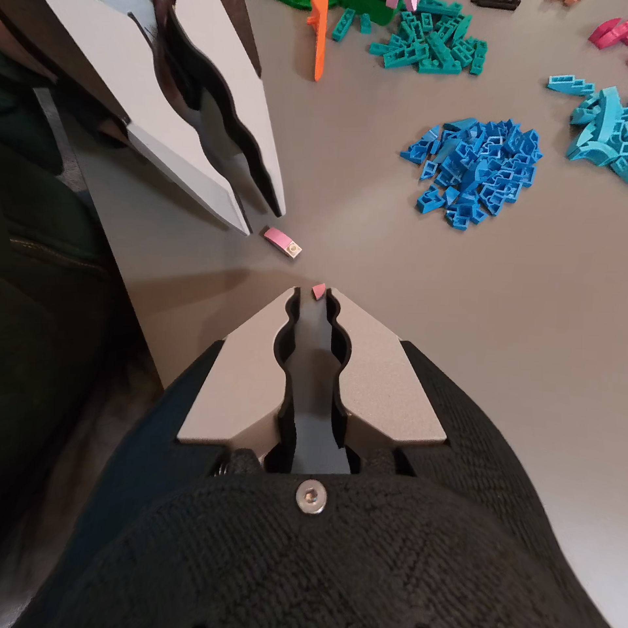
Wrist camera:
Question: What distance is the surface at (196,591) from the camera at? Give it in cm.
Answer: That's 4.0 cm.

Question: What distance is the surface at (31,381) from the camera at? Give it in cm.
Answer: That's 14.6 cm.

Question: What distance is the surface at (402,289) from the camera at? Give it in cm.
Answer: That's 15.9 cm.

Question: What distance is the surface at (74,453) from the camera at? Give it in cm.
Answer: That's 20.8 cm.

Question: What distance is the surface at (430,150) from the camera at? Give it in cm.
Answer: That's 17.7 cm.

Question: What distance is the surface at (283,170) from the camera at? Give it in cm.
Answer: That's 17.8 cm.

